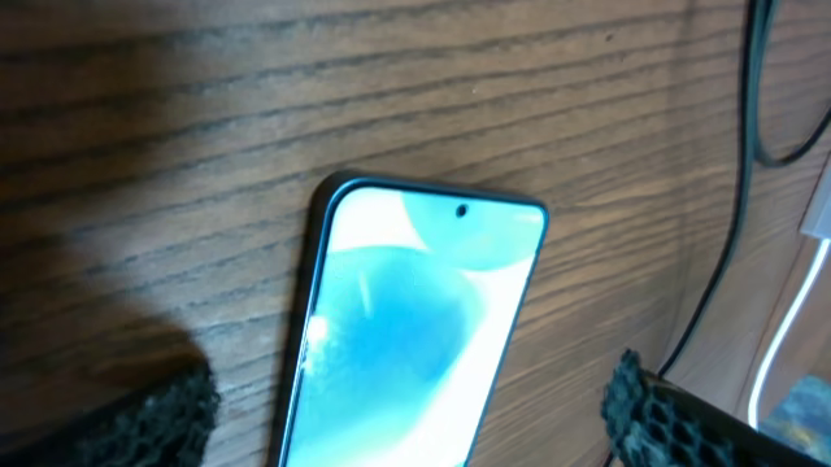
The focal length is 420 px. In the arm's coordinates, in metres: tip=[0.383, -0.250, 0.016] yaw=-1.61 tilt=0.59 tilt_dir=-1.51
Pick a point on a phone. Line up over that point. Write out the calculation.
Phone: at (420, 257)
Going straight down, the gripper lands at: (368, 335)
Error right in the picture ≈ 0.016 m
Error up in the picture ≈ 0.020 m
Picture right, in the arm's axes = (cos(yaw), sin(yaw)) = (cos(-1.61), sin(-1.61)) = (-0.039, -0.999)
Picture up, in the arm's axes = (-sin(yaw), cos(yaw)) = (0.999, -0.039)
Move = error right * picture right + error up * picture up = 0.016 * (-0.039, -0.999) + 0.020 * (0.999, -0.039) = (0.019, -0.017) m
New position = tip + move = (0.383, -0.250) + (0.019, -0.017) = (0.402, -0.267) m
Length of the move = sqrt(0.019^2 + (-0.017)^2) = 0.025 m
Lined up before the move (within 0.02 m)? 0.025 >= 0.02, so no
